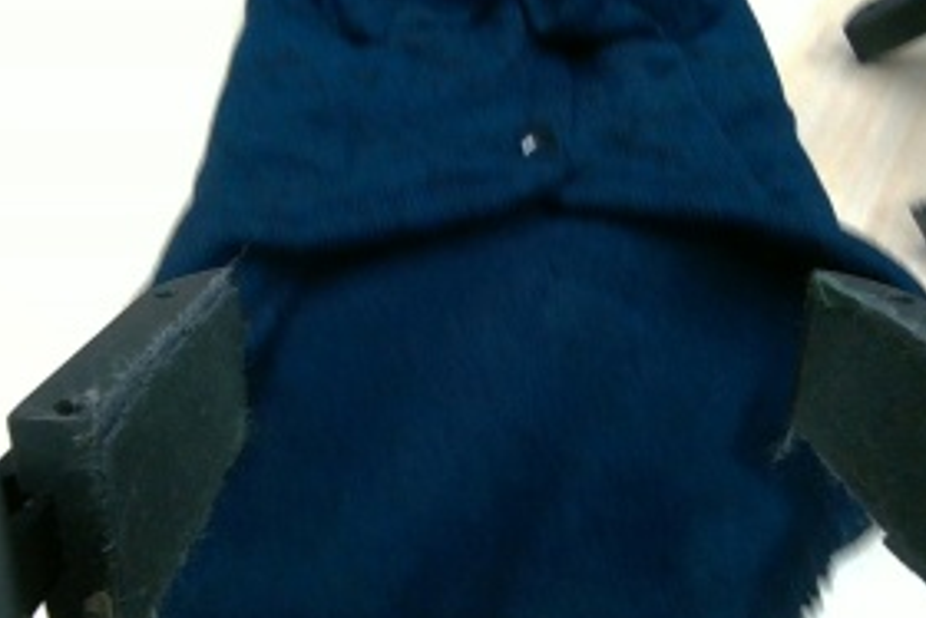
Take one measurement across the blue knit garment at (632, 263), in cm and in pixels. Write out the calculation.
Physical span ≈ 20.3 cm
Edge pixels: (162, 261), (893, 265)
Span in pixels = √((893 − 162)² + (265 − 261)²) = 731 px
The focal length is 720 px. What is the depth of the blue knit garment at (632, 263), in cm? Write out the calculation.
Distance from the camera = focal length × physical span / span in pixels = 720 × 20.3 / 731 = 20.0 cm
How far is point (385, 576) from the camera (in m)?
0.161
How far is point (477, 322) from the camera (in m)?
0.197
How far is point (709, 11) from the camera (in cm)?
25.7
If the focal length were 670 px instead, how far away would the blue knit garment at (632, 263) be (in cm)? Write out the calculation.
Distance from the camera = focal length × physical span / span in pixels = 670 × 20.3 / 731 = 18.6 cm
